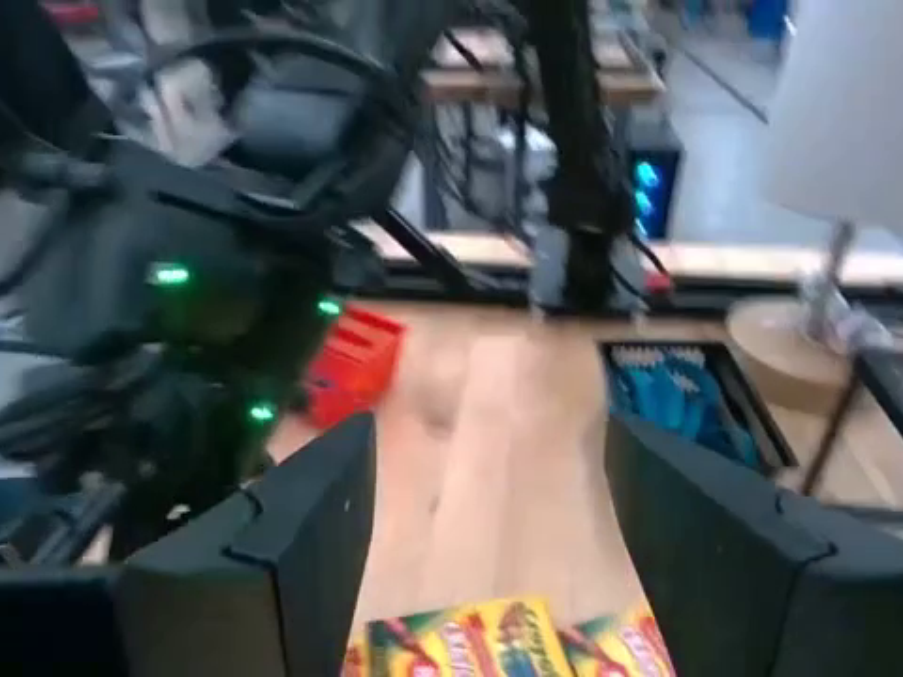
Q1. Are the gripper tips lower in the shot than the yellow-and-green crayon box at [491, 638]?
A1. No.

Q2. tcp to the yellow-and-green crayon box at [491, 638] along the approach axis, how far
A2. I'd say 6.4 inches.

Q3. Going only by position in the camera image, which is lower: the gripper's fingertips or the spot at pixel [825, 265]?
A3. In the camera image, the gripper's fingertips appear lower than the spot at pixel [825, 265].

